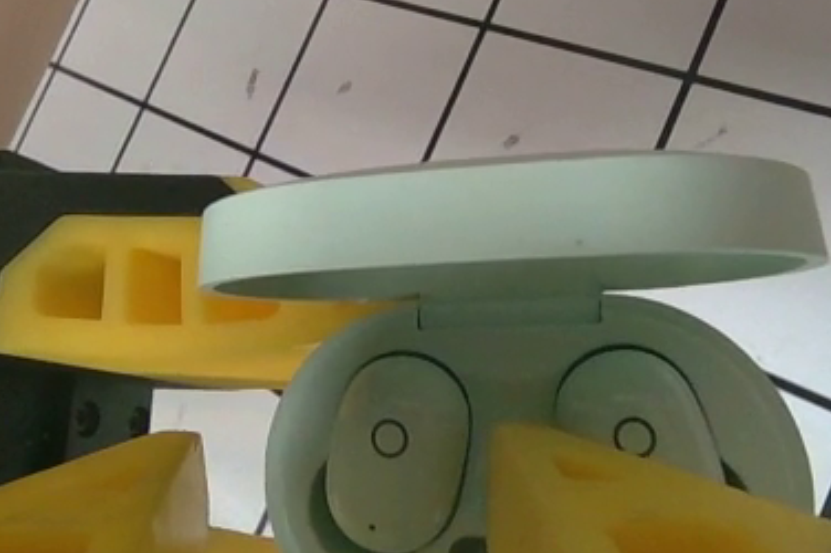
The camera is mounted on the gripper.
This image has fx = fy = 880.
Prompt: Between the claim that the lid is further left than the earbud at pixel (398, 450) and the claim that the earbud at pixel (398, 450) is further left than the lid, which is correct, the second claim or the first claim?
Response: the second claim

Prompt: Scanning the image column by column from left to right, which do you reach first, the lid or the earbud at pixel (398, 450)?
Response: the earbud

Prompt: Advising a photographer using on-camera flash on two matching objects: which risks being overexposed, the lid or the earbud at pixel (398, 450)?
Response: the lid

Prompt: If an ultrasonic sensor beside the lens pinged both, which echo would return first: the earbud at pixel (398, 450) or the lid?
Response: the lid

